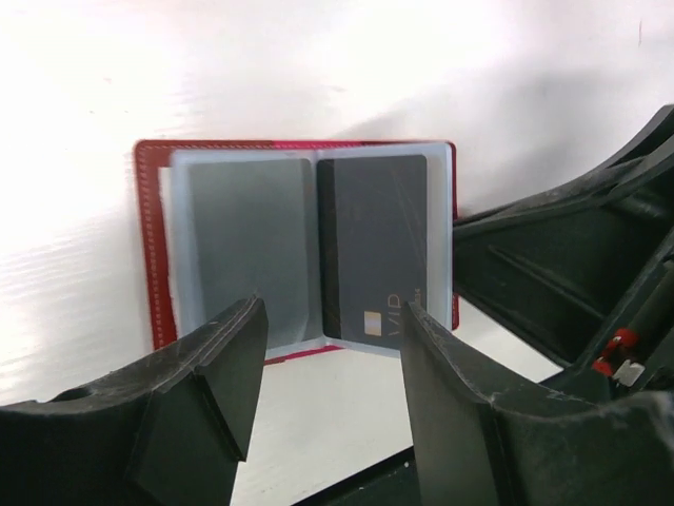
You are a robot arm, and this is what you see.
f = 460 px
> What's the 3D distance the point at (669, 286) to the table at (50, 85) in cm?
22.9
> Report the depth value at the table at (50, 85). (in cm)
17.1
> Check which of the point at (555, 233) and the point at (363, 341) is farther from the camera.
point at (363, 341)
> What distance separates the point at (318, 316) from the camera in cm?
21.8
